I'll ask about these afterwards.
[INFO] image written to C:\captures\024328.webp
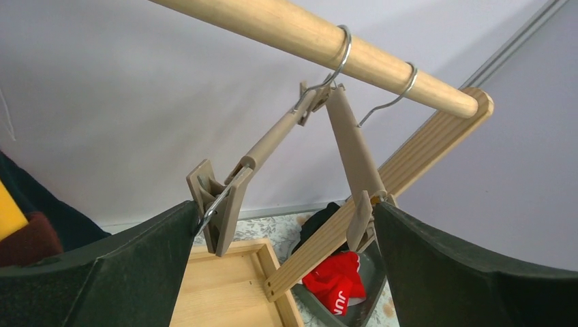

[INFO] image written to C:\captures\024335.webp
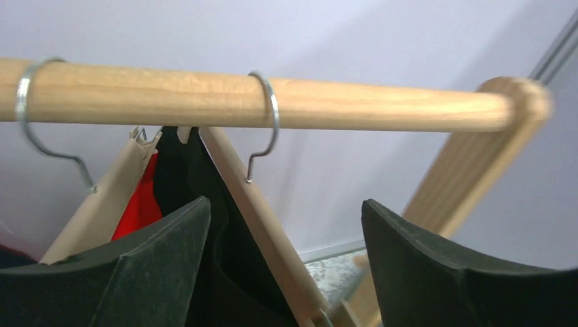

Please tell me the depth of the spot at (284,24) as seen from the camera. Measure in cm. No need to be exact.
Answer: 39 cm
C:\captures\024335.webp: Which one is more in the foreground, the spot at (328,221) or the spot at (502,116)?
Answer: the spot at (502,116)
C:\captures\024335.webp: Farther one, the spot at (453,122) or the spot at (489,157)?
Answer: the spot at (489,157)
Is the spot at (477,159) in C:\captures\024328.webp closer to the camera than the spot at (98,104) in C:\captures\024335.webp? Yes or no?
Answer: no
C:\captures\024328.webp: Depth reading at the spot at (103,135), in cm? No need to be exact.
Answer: 45 cm
